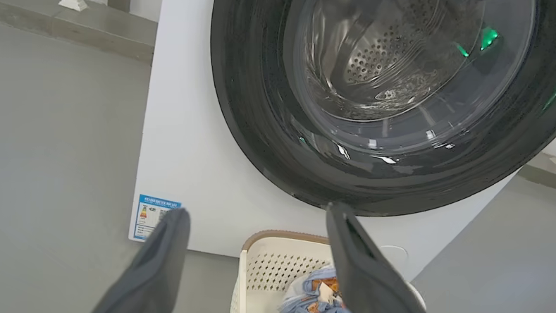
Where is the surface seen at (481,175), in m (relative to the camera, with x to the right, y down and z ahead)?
(0.285, 0.028, 0.495)

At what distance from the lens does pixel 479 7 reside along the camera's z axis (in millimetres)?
423

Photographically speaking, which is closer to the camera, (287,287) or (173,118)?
(173,118)

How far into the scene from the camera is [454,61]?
0.472 meters

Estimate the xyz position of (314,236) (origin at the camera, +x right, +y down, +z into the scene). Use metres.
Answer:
(0.060, 0.135, 0.582)

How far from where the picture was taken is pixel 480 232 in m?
1.043

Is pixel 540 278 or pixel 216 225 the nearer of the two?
pixel 216 225

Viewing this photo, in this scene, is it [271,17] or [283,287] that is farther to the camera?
[283,287]

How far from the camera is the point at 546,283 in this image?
958 mm

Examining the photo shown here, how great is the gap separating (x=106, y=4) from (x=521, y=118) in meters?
1.220

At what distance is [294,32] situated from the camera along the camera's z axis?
39.4cm

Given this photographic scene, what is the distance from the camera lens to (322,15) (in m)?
0.408

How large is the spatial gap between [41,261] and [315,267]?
0.432 metres

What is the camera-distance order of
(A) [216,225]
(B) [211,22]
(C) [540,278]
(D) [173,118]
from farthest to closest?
(C) [540,278], (A) [216,225], (D) [173,118], (B) [211,22]

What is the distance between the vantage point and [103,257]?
549 mm

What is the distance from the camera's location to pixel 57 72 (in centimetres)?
89.6

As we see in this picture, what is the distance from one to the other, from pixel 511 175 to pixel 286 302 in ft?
1.324

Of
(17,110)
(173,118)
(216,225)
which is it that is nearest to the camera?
(173,118)

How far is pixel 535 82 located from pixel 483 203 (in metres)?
0.241

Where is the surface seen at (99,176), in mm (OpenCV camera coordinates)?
(-352, 41, 675)

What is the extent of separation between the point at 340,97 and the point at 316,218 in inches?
8.21

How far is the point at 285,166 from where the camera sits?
18.35 inches

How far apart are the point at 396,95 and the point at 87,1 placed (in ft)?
3.621
